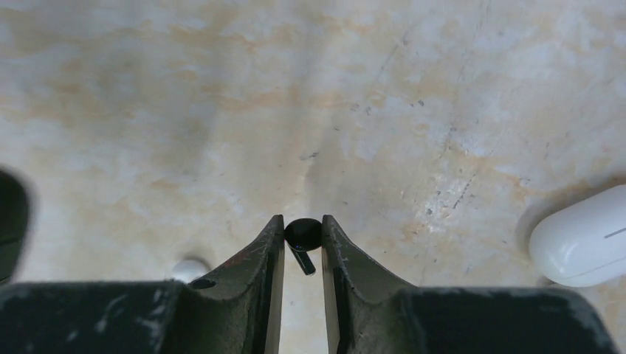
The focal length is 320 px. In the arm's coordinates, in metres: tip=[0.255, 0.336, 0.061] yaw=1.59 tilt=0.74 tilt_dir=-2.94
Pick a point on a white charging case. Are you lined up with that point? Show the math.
White charging case: pixel (579, 236)
Going straight down, the gripper lands at: (304, 223)
Offset right in the image ≈ 0.130 m
Offset up in the image ≈ -0.007 m
Image right, in the arm's axes = (cos(yaw), sin(yaw)) = (cos(1.59), sin(1.59)) = (-0.019, 1.000)
Image up, in the arm's axes = (-sin(yaw), cos(yaw)) = (-1.000, -0.019)
Move = offset right × image right + offset up × image up = 0.130 × (-0.019, 1.000) + (-0.007) × (-1.000, -0.019) = (0.005, 0.130) m
Target = tip + move = (0.255, 0.336) + (0.005, 0.130) = (0.260, 0.466) m
Length of the move = √(0.005² + 0.130²) = 0.130 m
Lined up (within 0.02 m)? 0.130 ≥ 0.02, so no
